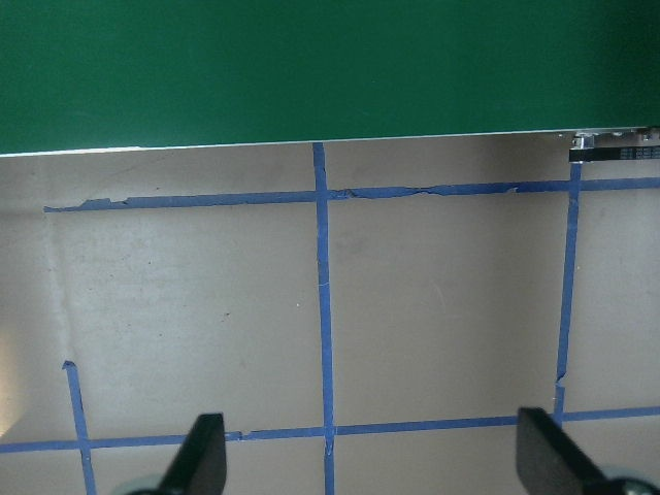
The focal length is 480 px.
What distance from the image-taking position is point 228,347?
46.4 centimetres

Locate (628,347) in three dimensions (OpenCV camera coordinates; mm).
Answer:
(299, 100, 482)

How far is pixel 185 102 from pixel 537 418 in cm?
31.1

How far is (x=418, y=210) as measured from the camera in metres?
0.445

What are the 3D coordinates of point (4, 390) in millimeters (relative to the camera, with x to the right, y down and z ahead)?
(-318, 139, 463)

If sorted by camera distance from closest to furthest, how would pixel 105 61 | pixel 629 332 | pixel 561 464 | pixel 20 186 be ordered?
pixel 561 464 < pixel 105 61 < pixel 20 186 < pixel 629 332

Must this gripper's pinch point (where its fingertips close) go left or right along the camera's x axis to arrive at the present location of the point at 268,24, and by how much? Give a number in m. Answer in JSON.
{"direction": "left", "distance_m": 0.057}

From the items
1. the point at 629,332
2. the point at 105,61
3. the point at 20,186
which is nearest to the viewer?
the point at 105,61

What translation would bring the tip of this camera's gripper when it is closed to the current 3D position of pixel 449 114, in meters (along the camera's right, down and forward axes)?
(0.075, -0.156, 0.197)

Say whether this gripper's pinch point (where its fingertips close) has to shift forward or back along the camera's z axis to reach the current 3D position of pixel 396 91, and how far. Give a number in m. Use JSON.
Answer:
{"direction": "forward", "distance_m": 0.193}

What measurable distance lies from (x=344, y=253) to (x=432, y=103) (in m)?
0.159

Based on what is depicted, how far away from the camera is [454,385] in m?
0.482

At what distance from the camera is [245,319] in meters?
0.459

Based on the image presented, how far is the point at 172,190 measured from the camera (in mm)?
432

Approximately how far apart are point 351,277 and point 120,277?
21.5cm

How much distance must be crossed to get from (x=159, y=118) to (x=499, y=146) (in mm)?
292

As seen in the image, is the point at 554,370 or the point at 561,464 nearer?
the point at 561,464

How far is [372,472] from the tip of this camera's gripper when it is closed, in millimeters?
382

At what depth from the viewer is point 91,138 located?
35.1 cm

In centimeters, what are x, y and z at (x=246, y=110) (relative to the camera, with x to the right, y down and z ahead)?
(-6.2, -10.0, 35.2)

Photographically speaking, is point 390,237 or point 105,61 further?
point 390,237

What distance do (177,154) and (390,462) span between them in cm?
37.0

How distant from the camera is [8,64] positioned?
1.115 ft

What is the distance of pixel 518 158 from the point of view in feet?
1.442

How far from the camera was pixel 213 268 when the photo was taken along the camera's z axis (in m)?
0.448

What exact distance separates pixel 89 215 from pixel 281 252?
17.6 centimetres

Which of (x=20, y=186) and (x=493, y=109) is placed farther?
(x=20, y=186)
